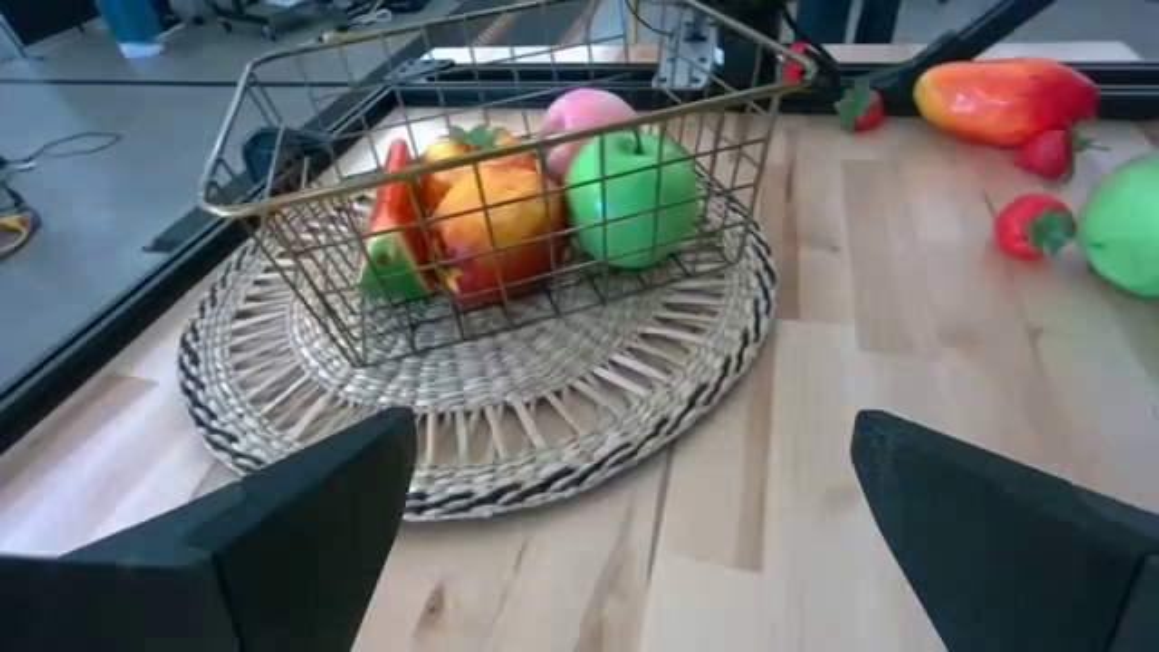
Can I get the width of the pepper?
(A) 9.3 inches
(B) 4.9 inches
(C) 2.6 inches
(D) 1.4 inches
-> C
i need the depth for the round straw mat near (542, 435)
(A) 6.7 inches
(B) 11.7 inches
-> B
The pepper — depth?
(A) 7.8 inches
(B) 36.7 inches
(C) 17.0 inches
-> C
